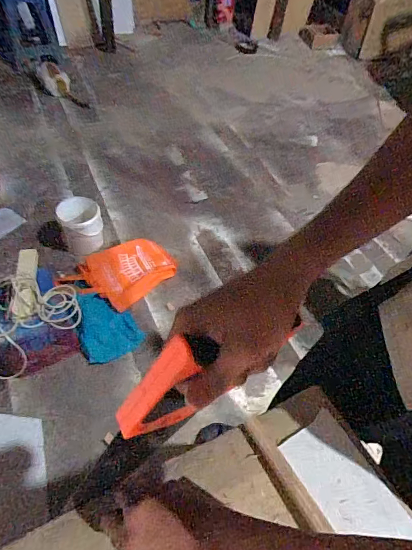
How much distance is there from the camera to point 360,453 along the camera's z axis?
1.643 ft

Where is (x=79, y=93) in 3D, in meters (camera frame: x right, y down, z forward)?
(-0.745, -1.069, 2.166)

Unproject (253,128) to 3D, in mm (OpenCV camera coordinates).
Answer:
(322, -984, 2465)

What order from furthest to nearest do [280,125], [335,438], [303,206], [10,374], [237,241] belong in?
[280,125] > [303,206] > [237,241] > [10,374] > [335,438]

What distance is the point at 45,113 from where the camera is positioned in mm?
2012

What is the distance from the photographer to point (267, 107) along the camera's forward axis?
2525 mm

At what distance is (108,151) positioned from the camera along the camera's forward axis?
6.906ft

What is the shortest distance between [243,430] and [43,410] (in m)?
0.939

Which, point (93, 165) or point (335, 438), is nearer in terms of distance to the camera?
point (335, 438)

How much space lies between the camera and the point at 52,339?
1.269 m

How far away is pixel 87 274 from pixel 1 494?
771 mm

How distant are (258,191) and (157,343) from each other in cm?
108.7

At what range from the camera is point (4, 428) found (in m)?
1.048

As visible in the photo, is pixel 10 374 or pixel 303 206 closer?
pixel 10 374

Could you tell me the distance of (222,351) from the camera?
0.265 meters

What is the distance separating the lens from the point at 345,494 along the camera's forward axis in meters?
0.468

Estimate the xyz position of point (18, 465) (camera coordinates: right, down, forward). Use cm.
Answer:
(-52.1, 52.7, 101.8)

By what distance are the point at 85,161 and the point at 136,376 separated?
4.017ft

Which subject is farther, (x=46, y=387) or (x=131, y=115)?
(x=131, y=115)

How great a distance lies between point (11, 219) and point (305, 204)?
4.829ft

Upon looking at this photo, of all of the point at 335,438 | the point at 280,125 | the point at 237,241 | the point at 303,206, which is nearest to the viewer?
the point at 335,438

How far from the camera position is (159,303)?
1.506m

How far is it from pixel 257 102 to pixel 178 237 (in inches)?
49.11
